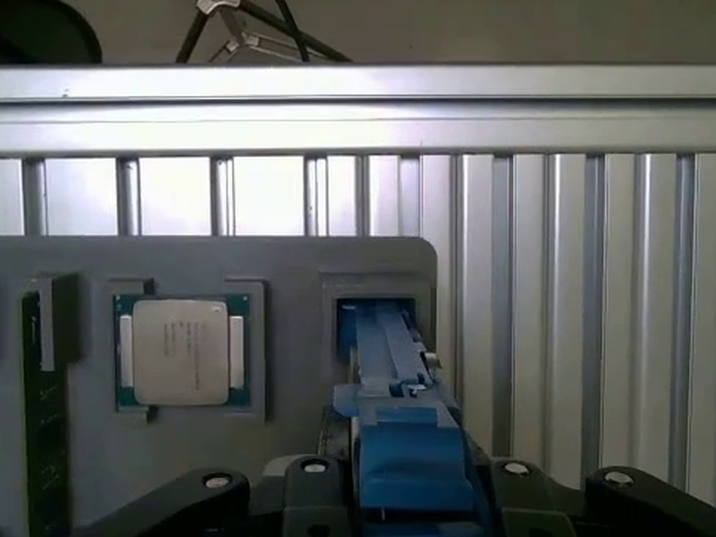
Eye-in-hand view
- the memory stick camera depth: 22.5 centimeters
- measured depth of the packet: not in frame
